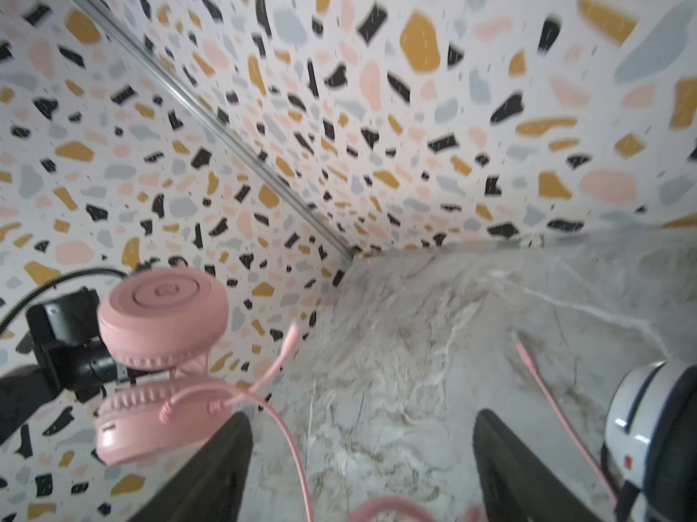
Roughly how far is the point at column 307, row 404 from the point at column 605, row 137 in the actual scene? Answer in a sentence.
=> The Euclidean distance from the point at column 307, row 404 to the point at column 605, row 137 measures 0.660 m.
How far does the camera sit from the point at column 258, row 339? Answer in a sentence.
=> The camera sees the point at column 258, row 339 at a depth of 0.847 m.
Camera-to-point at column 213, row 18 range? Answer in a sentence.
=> Judging by eye, the point at column 213, row 18 is 0.527 m from the camera.
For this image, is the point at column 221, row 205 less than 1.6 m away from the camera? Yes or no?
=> yes
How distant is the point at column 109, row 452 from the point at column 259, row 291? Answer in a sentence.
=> The straight-line distance between the point at column 259, row 291 and the point at column 109, row 452 is 0.632 m.
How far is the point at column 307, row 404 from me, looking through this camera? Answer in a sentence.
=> The distance from the camera to the point at column 307, row 404 is 0.646 m.
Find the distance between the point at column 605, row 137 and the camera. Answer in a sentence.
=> The camera sees the point at column 605, row 137 at a depth of 0.323 m.
